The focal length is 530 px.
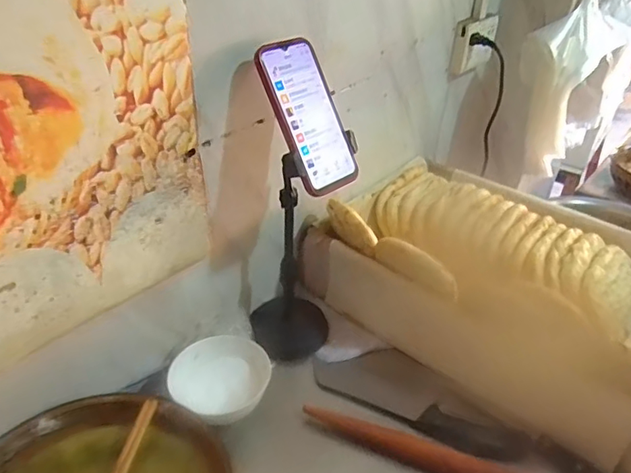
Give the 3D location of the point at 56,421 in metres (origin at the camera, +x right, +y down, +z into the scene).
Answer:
(-0.273, 0.195, 0.559)

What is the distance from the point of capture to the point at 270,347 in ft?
2.314

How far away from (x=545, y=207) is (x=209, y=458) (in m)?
0.646

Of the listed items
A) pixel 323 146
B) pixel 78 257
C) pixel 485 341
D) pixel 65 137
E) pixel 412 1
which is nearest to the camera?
pixel 65 137

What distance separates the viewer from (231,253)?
0.687m

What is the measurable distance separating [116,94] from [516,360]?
0.514 m

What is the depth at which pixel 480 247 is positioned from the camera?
776mm

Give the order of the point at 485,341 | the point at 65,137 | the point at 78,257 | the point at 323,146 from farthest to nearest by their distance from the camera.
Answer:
the point at 485,341
the point at 323,146
the point at 78,257
the point at 65,137

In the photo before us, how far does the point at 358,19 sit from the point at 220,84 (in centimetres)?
23.9

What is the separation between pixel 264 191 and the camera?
0.678 metres

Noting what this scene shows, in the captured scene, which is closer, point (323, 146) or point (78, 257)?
point (78, 257)

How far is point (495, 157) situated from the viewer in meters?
1.114

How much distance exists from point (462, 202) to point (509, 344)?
280 millimetres

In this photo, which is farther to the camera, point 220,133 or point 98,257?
point 220,133

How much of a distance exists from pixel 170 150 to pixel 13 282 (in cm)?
18.6

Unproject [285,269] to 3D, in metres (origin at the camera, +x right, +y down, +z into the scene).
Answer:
(-0.040, 0.043, 0.701)

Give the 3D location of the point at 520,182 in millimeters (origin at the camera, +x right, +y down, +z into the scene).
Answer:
(425, -112, 1091)

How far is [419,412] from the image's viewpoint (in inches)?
25.18

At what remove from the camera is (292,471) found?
58.6 cm

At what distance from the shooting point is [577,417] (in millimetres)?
581

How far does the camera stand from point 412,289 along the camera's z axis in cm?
68.3

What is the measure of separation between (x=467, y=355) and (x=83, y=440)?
1.481ft

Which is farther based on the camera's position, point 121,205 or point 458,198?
point 458,198
